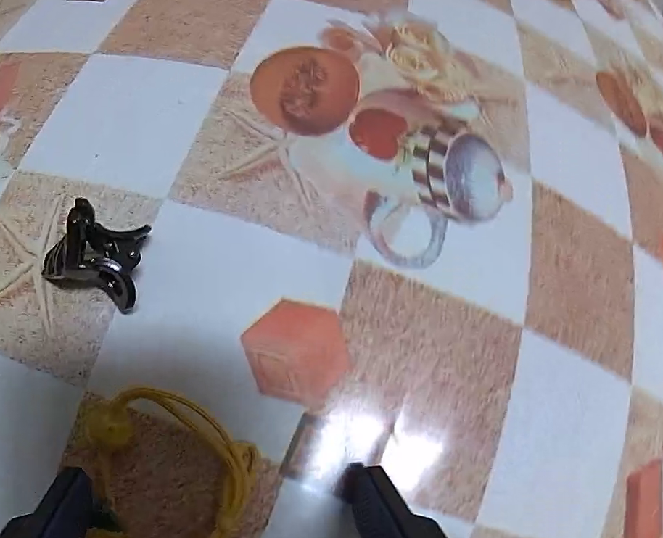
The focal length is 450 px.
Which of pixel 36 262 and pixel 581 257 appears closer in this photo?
pixel 36 262

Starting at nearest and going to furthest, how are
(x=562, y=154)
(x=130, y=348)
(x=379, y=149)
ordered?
(x=130, y=348)
(x=379, y=149)
(x=562, y=154)

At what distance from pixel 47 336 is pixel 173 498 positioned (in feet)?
0.211

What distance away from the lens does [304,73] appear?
17.3cm

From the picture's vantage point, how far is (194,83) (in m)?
0.163

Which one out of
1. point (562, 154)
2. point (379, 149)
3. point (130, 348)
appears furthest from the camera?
point (562, 154)

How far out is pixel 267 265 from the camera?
0.138 m

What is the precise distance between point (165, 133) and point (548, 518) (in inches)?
7.57

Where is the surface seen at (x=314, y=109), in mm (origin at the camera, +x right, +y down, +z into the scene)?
(-4, -62, 166)

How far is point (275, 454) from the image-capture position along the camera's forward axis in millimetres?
118

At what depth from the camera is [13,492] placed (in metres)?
0.096

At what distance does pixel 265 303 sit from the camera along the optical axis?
133 millimetres

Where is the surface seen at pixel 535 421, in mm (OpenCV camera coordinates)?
(73, 47, 136)

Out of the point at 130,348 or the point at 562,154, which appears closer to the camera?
the point at 130,348

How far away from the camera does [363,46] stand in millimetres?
187

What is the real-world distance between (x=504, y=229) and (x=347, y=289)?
2.70 inches

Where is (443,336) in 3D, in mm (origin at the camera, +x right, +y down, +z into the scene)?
(37, 20, 141)

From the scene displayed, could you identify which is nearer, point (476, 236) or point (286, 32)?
point (476, 236)

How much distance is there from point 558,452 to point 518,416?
0.023 meters

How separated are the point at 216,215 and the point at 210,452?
0.075 metres

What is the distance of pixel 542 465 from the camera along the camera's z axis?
13.2 centimetres

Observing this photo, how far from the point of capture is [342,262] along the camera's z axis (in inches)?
5.64

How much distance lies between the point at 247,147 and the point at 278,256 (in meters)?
0.044
